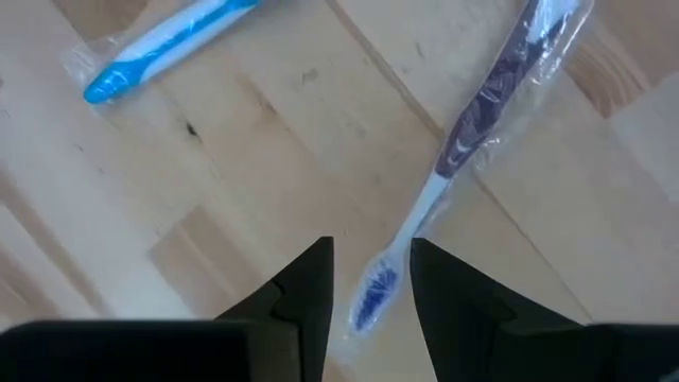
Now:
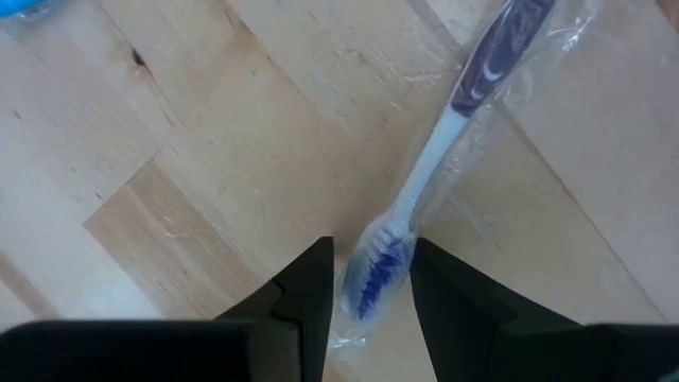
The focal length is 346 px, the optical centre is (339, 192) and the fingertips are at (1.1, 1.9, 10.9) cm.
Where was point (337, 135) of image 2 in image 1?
[343, 189]
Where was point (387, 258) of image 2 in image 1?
[382, 284]
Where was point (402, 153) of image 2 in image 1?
[395, 203]
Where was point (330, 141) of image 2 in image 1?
[337, 193]
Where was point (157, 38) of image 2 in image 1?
[206, 115]
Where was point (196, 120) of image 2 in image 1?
[233, 175]
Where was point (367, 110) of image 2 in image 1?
[366, 170]
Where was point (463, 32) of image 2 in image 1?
[440, 118]
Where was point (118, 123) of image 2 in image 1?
[174, 177]
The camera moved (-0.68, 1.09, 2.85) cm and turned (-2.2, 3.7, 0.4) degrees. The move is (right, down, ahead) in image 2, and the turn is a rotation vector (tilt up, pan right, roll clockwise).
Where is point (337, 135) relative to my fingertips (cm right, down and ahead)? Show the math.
In image 1: (343, 189)
Lens distortion: small
Without the rotation = (343, 189) rotated by (2.2, -3.7, -0.4) degrees = (321, 176)
Parallax in y = 176 - 135 = 41 px
Pixels from centre = 176 - 192 = -16 px
Depth = (focal length * move down - pixels from centre * move ahead) / parallax = (346 * 1.09 - (-16) * 2.85) / 41 = (377.14 - (-45.6)) / 41 = 422.74 / 41 = 10.3 cm
Right of the camera = (x - centre x) * depth / focal length = (337 - 339) * 10.3 / 346 = -0.1 cm
Down from the camera = (y - centre y) * depth / focal length = (135 - 192) * 10.3 / 346 = -1.7 cm
From the fingertips = (right, down, depth) - fingertips = (-0.1, -1.7, 10.3) - (1.1, 1.9, 10.9) = (-1.2, -3.6, -0.6) cm
Between the fingers? no
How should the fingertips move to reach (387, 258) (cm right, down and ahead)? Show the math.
In image 1: (382, 284)
Lens distortion: small
Without the rotation = (382, 284) rotated by (2.2, -3.7, -0.4) degrees = (360, 269)
Parallax in x = 360 - 387 = -27 px
Pixels from centre = 360 - 339 = 21 px
Depth = (focal length * move right - pixels from centre * move ahead) / parallax = (346 * (-0.68) - 21 * 2.85) / (-27) = (-235.28 - 59.85) / (-27) = -295.13 / (-27) = 10.9 cm
Right of the camera = (x - centre x) * depth / focal length = (387 - 339) * 10.9 / 346 = 1.5 cm
Down from the camera = (y - centre y) * depth / focal length = (258 - 192) * 10.9 / 346 = 2.1 cm
From the fingertips = (right, down, depth) - fingertips = (1.5, 2.1, 10.9) - (1.1, 1.9, 10.9) = (0.4, 0.2, 0.0) cm
Between the fingers? yes
